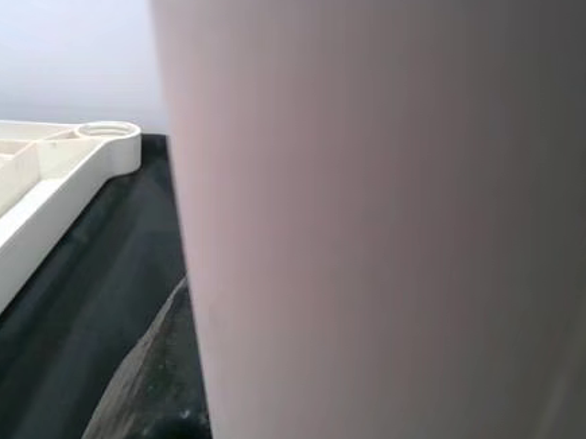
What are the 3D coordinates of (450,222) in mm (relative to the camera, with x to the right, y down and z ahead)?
(15, 0, 51)

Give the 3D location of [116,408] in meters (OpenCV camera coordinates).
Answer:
(-0.021, 0.022, 0.066)

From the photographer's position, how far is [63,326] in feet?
0.924

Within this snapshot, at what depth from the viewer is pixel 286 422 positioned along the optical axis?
6.6cm

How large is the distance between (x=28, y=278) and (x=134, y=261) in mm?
60

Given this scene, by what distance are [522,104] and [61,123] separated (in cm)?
53.2

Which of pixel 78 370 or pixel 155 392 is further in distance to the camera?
pixel 78 370

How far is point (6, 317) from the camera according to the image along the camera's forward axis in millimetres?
285

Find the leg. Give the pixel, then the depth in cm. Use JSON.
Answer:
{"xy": [425, 204], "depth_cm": 5.0}

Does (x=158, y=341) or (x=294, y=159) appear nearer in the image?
(x=294, y=159)

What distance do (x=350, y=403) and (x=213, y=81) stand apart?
3.8 cm

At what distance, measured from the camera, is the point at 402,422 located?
6.3cm

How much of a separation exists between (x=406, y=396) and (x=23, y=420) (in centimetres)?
20.7

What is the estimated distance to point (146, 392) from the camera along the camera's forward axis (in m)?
0.066

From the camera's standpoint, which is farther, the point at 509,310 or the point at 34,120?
the point at 34,120

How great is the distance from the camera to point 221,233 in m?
0.061

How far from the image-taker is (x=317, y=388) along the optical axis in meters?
0.062

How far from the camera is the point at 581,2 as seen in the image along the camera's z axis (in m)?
0.042
